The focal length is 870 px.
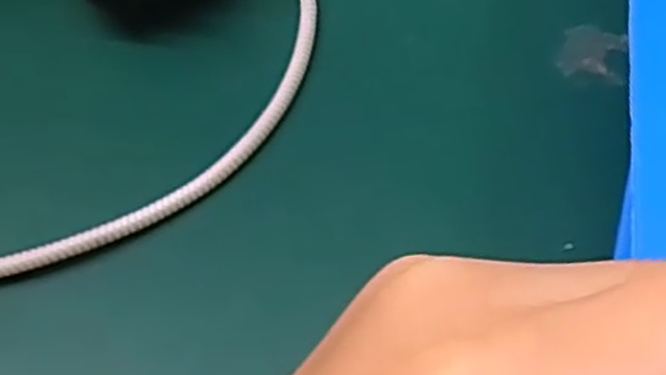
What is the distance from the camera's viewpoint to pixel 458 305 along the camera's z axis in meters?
0.099

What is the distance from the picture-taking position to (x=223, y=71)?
0.269m

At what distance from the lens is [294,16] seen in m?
0.278

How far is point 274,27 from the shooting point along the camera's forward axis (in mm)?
276

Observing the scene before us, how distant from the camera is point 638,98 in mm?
175

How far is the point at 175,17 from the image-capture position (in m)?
0.283

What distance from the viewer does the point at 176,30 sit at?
281 millimetres

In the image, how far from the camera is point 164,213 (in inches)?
9.60

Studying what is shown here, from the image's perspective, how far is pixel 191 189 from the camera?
0.248 m
